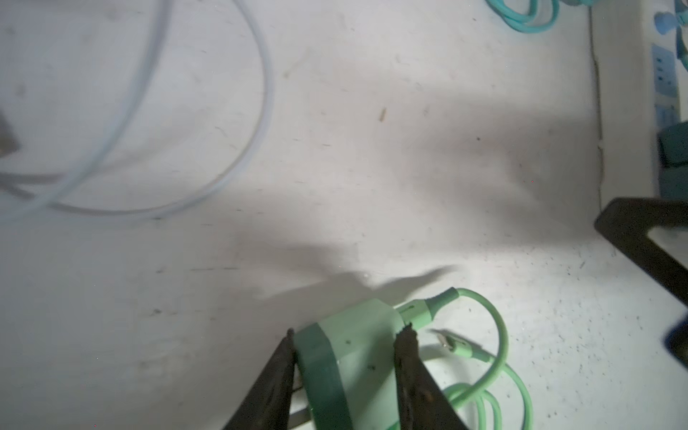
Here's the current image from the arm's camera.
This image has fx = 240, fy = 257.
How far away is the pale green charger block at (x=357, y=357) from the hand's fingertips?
Roughly 11 millimeters
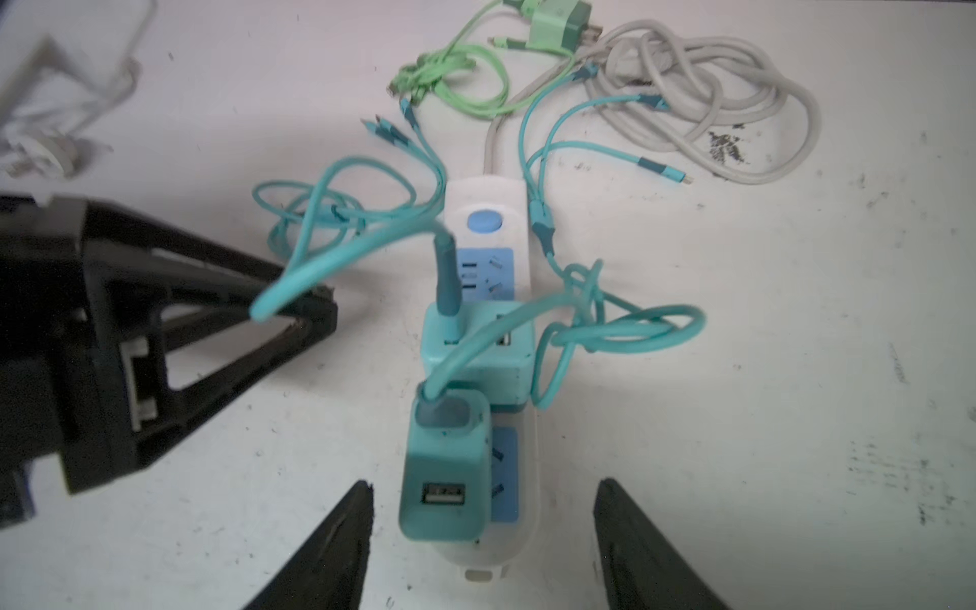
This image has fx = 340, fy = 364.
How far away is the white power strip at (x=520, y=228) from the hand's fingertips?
Roughly 138 millimeters
